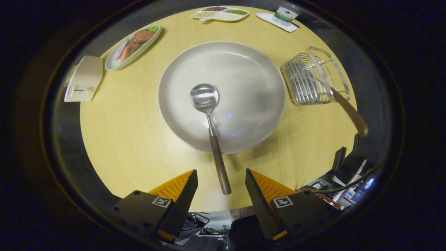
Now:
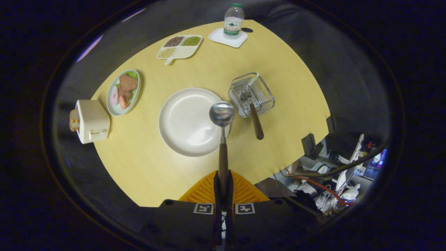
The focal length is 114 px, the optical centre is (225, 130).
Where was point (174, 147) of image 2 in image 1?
[172, 124]
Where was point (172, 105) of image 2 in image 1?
[192, 60]
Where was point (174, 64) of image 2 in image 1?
[209, 23]
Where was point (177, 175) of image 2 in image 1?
[166, 172]
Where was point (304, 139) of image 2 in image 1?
[338, 152]
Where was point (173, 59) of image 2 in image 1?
[211, 19]
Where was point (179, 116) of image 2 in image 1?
[198, 78]
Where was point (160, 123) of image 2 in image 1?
[163, 82]
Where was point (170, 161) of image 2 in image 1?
[159, 149]
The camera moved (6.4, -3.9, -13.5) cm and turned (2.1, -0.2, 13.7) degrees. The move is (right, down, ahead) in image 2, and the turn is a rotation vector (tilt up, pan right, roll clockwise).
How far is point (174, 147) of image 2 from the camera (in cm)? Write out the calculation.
Match in image 1: (172, 124)
Lens distortion: too large to triangulate
Estimated depth ~ 30.6 cm
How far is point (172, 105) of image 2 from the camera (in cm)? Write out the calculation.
Match in image 1: (192, 60)
Lens distortion: too large to triangulate
Estimated depth ~ 31.1 cm
